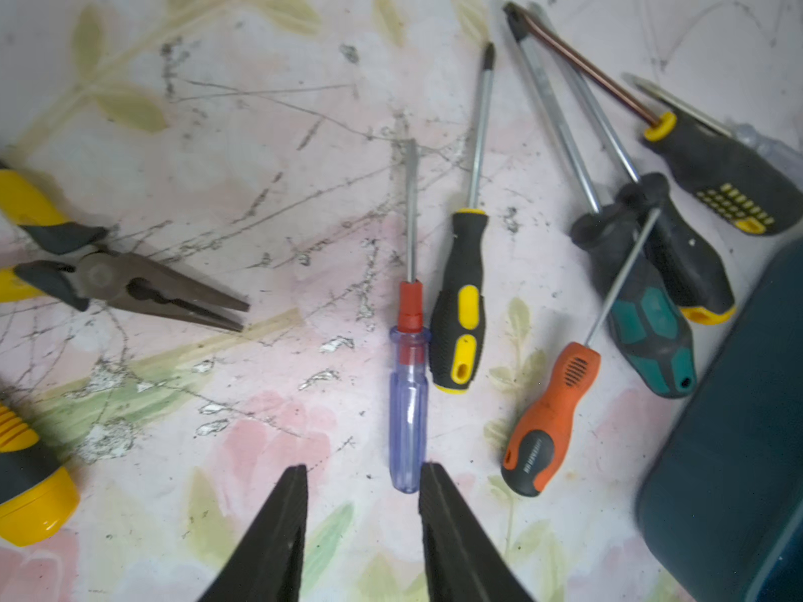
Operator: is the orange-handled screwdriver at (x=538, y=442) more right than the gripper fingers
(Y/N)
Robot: Y
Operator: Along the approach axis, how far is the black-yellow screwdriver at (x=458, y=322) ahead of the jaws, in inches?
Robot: 2.9 in
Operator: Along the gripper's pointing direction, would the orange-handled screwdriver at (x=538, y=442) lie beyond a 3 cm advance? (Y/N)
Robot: Y
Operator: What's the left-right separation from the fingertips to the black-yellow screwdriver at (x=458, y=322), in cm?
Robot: right: 4.4 cm
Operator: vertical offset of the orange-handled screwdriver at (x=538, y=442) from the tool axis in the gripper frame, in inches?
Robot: down: 2.3 in
